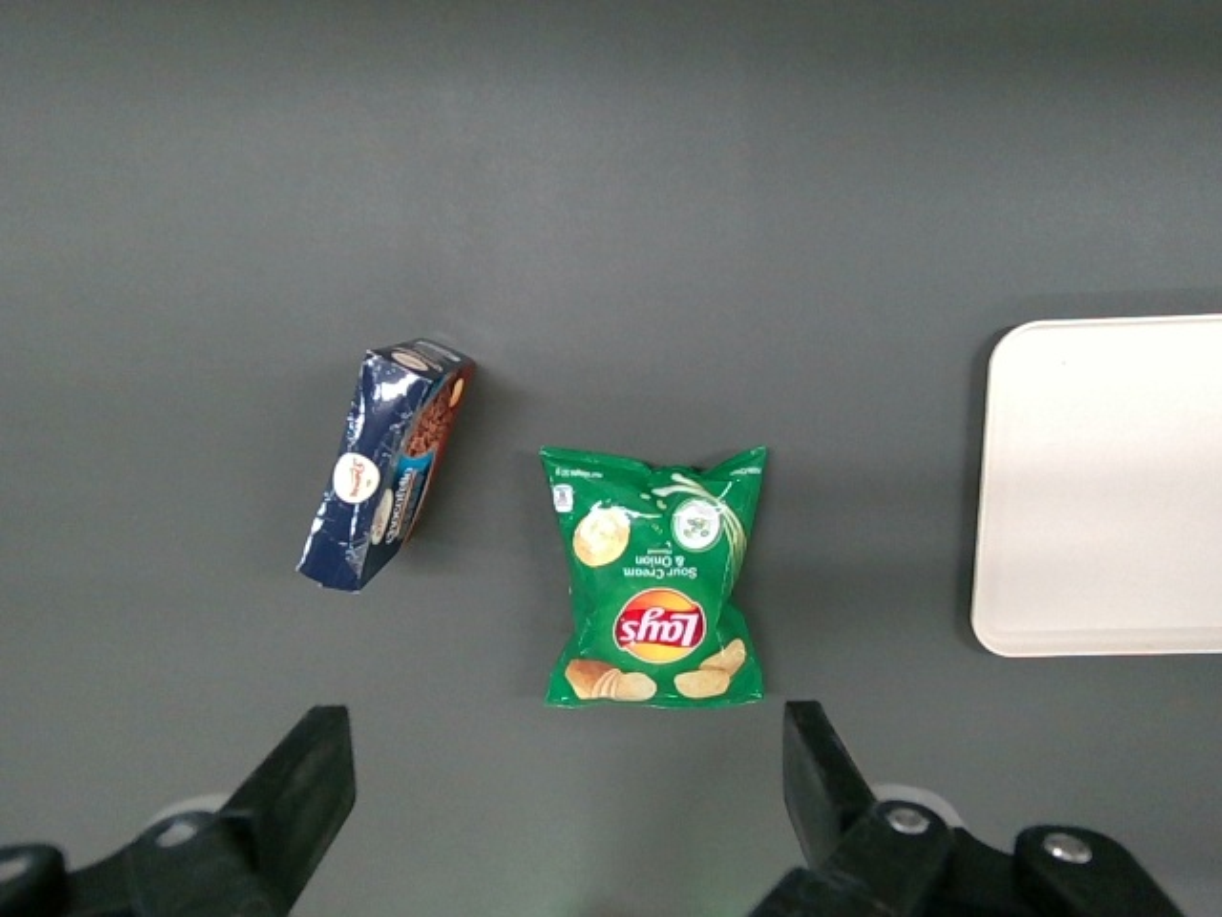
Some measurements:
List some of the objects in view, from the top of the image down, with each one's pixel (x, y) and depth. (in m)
- dark blue snack box: [407, 398], 0.449 m
- white rectangular tray: [1100, 524], 0.566 m
- green chip bag: [655, 554], 0.513 m

